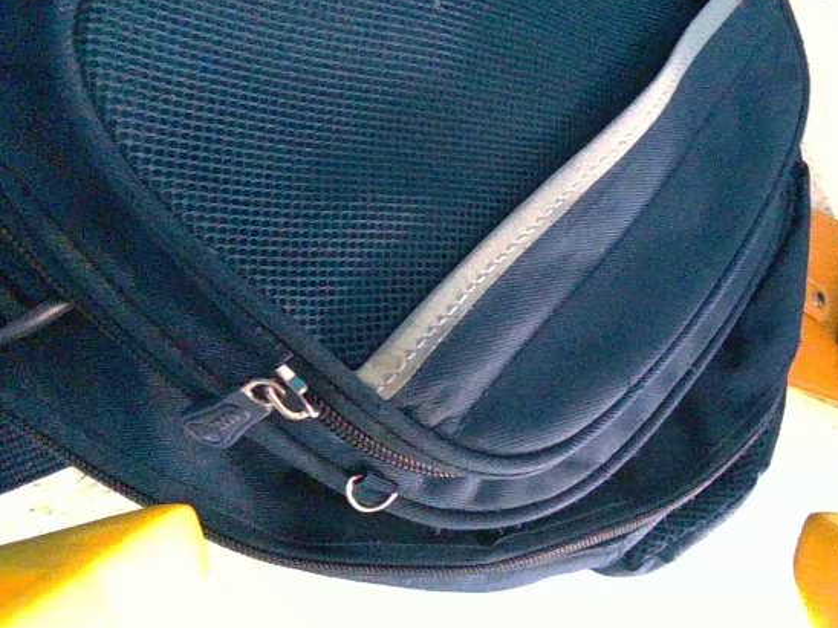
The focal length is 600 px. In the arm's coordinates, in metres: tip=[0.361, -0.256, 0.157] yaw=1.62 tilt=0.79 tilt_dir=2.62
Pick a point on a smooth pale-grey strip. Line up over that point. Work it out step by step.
Smooth pale-grey strip: at (389, 370)
Spot straight below the gripper: (374, 497)
Gap right in the picture ≈ -0.007 m (as if seen from straight overhead; perspective puts the point's pixel right of the landing spot)
Gap up in the picture ≈ 0.029 m
Picture right, in the arm's axes = (cos(yaw), sin(yaw)) = (cos(1.62), sin(1.62)) = (-0.049, 0.999)
Picture up, in the arm's axes = (-sin(yaw), cos(yaw)) = (-0.999, -0.049)
Move = gap right * picture right + gap up * picture up = -0.007 * (-0.049, 0.999) + 0.029 * (-0.999, -0.049) = (-0.029, -0.008) m
Target = tip + move = (0.361, -0.256) + (-0.029, -0.008) = (0.332, -0.264) m
Length of the move = sqrt((-0.029)^2 + (-0.008)^2) = 0.030 m
Lined up already (within 0.02 m)? 0.030 >= 0.02, so no
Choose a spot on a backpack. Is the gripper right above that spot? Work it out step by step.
Backpack: at (402, 263)
Spot straight below the gripper: (374, 497)
Gap right in the picture ≈ -0.002 m
Gap up in the picture ≈ 0.054 m
Picture right, in the arm's axes = (cos(yaw), sin(yaw)) = (cos(1.62), sin(1.62)) = (-0.049, 0.999)
Picture up, in the arm's axes = (-sin(yaw), cos(yaw)) = (-0.999, -0.049)
Move = gap right * picture right + gap up * picture up = -0.002 * (-0.049, 0.999) + 0.054 * (-0.999, -0.049) = (-0.054, -0.005) m
Target = tip + move = (0.361, -0.256) + (-0.054, -0.005) = (0.307, -0.261) m
Length of the move = sqrt((-0.054)^2 + (-0.005)^2) = 0.054 m
Lined up (within 0.02 m)? 0.054 >= 0.02, so no
